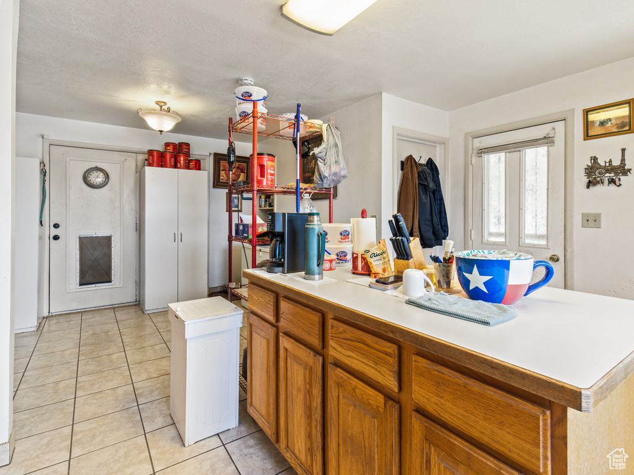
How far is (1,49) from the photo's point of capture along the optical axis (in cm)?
151

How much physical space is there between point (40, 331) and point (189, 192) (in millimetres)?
2183

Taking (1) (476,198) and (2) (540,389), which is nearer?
(2) (540,389)

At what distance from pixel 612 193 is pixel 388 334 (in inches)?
104

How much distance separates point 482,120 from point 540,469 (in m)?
3.36

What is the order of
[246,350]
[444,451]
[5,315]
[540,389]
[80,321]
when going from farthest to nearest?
1. [80,321]
2. [246,350]
3. [5,315]
4. [444,451]
5. [540,389]

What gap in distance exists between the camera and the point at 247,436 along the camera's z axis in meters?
1.80

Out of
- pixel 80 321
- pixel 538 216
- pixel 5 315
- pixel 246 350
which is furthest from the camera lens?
pixel 80 321

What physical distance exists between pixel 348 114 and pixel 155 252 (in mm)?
2898

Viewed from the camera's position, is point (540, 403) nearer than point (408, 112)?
Yes

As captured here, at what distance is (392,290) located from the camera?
1.20 m

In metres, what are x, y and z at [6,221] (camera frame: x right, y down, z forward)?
(-1.51, -0.08, 1.56)

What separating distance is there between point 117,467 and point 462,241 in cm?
338

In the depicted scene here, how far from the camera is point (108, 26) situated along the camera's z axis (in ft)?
6.53

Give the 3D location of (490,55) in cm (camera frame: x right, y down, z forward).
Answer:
(125, -132, 233)

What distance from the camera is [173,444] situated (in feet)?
5.66

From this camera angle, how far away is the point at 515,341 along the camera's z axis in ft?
2.29

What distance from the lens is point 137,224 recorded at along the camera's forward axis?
14.5 ft

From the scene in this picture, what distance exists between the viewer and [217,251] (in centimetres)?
505

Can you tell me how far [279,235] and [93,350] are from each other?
7.94ft

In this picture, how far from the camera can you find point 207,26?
6.48ft

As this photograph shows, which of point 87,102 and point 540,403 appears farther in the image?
point 87,102

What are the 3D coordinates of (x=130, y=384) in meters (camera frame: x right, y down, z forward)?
(-1.35, 1.07, 2.33)
